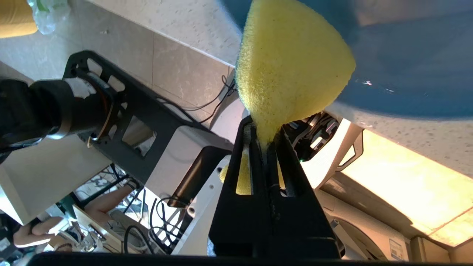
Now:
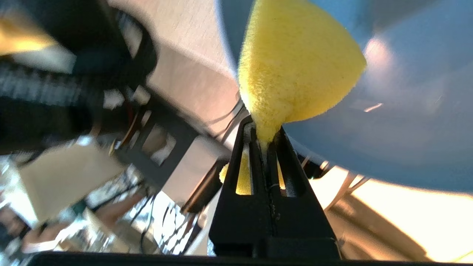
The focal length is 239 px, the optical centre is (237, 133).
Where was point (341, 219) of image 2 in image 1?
[330, 197]
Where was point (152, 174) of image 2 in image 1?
[135, 167]
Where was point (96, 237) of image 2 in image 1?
[87, 233]
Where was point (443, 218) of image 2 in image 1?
[428, 190]
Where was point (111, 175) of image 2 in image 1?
[97, 170]
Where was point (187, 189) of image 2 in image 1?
[173, 182]
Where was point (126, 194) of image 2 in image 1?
[116, 186]
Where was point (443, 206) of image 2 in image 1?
[427, 178]
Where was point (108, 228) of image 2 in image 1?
[98, 224]
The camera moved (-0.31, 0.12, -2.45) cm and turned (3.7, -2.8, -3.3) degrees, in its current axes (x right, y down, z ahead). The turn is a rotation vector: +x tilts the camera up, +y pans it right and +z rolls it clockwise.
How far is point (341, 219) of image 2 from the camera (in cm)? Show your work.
In image 1: (330, 197)
Lens distortion: small
Without the rotation = (330, 197) rotated by (-3.7, 2.8, 3.3) degrees = (341, 221)
Parallax in y = 221 - 219 = 2 px, too small to triangulate
Estimated depth ≈ 127.5 cm
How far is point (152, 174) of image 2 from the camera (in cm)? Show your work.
In image 1: (135, 167)
Lens distortion: small
Without the rotation = (135, 167) rotated by (-3.7, 2.8, 3.3) degrees = (145, 177)
Parallax in x = 145 - 152 = -7 px, too small to triangulate
Estimated depth ≈ 44.7 cm
